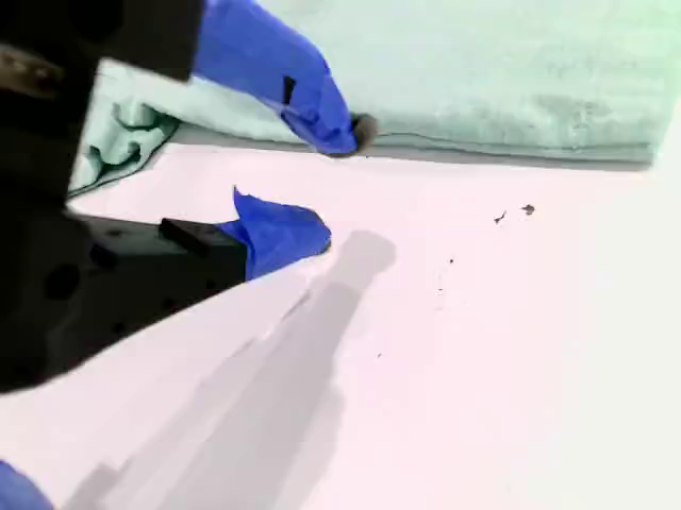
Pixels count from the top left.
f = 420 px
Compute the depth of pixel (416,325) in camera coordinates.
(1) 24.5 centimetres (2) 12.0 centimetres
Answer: 2
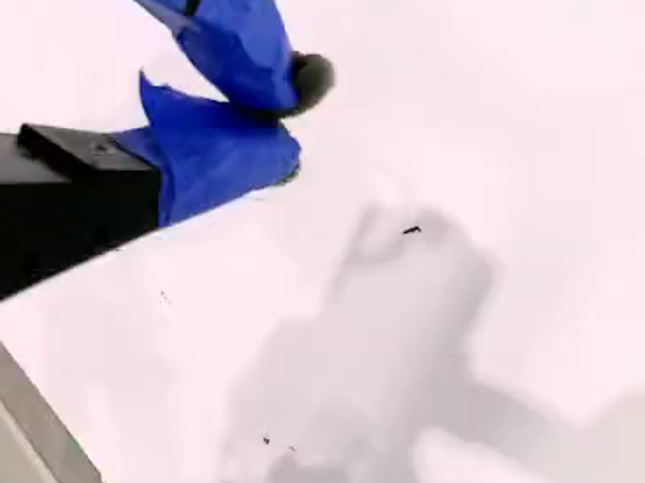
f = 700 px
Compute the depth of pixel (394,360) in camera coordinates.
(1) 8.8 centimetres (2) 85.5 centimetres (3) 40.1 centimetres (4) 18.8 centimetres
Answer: 4
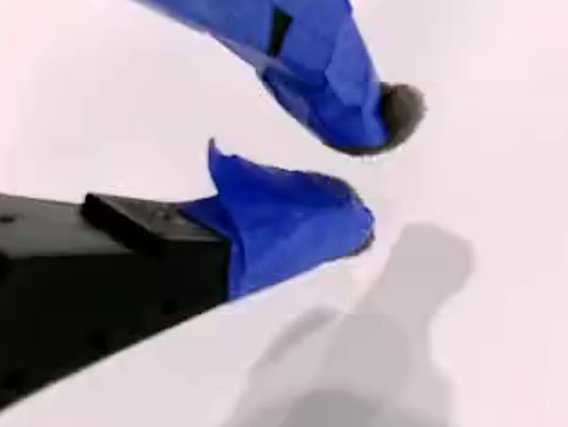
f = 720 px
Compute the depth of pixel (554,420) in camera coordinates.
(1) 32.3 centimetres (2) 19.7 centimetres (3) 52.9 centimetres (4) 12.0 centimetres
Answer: 4
